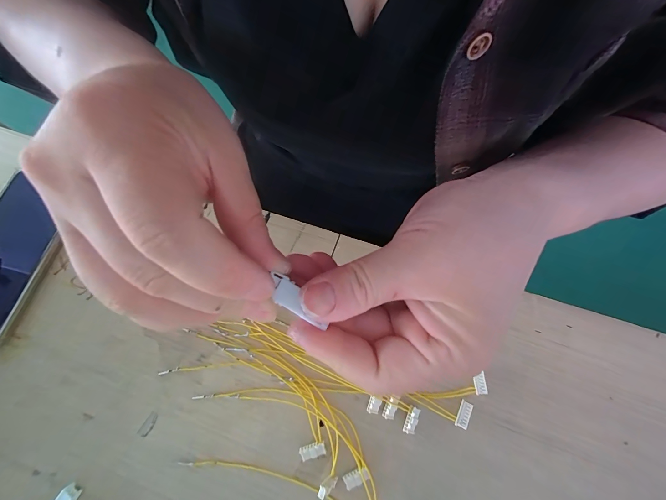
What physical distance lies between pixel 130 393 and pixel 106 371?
2.9 centimetres

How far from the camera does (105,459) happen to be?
0.762 feet

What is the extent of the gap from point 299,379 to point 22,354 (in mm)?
245

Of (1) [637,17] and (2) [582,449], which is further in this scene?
(2) [582,449]

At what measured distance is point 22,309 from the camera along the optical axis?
261mm

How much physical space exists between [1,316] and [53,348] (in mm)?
115

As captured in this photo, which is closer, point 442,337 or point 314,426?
point 442,337

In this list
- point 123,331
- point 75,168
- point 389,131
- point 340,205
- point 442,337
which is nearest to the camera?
point 75,168

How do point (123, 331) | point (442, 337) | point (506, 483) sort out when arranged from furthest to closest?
point (123, 331), point (506, 483), point (442, 337)

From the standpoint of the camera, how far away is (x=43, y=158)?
8.0 centimetres

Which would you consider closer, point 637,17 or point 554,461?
point 637,17

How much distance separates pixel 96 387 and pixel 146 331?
0.058 metres

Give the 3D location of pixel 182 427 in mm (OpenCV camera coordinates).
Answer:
(-124, 145, 238)

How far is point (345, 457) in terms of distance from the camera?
225 millimetres

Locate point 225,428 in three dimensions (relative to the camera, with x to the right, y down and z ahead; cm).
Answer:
(-8.8, 14.5, 23.6)

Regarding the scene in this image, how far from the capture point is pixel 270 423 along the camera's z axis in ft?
0.772

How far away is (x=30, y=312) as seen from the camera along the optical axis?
26.3 centimetres

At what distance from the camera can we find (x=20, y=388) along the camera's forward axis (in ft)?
0.811

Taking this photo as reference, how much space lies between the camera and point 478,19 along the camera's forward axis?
0.111m

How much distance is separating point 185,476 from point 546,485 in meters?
0.279

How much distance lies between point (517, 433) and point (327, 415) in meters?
0.157

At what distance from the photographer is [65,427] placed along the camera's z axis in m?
0.241

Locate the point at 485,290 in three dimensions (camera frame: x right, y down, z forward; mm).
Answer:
(55, 15, 105)
